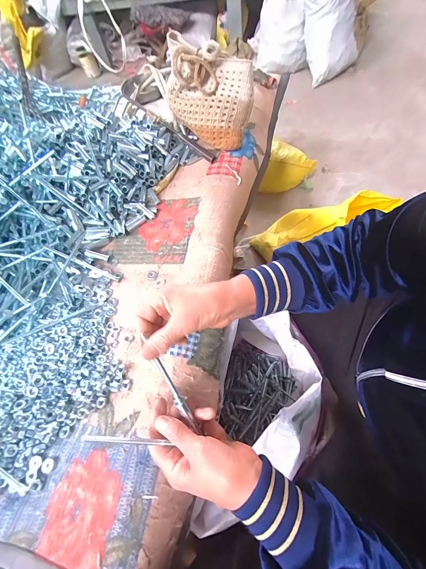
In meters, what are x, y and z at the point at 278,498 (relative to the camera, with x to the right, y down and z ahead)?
(0.059, 0.194, 0.246)

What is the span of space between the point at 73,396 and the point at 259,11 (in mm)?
2402

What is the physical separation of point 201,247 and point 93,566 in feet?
1.353

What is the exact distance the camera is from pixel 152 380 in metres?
0.366

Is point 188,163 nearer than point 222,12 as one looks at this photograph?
Yes

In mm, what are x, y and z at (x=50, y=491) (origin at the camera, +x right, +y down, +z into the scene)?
(-193, 245, 321)

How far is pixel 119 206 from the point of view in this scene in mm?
546

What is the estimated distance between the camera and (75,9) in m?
1.923

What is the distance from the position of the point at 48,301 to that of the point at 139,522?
1.133ft

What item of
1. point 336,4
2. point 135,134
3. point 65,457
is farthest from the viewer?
point 336,4

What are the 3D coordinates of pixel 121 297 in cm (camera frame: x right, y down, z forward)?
(-15.3, 2.1, 45.2)

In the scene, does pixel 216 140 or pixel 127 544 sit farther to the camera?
pixel 216 140

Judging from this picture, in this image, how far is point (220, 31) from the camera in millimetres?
1764

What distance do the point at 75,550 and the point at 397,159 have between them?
5.496 feet

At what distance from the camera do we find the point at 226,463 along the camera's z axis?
255 mm

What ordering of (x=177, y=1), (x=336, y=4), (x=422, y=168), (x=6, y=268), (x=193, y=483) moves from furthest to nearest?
(x=177, y=1) → (x=336, y=4) → (x=422, y=168) → (x=6, y=268) → (x=193, y=483)

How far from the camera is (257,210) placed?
49.51 inches

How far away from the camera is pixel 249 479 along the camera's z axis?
0.250m

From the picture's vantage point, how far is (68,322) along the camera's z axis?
41.9cm

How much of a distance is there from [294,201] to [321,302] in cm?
104.3

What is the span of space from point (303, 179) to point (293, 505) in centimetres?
123.8

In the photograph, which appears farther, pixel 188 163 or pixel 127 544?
pixel 188 163

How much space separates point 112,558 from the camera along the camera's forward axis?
27.1 cm
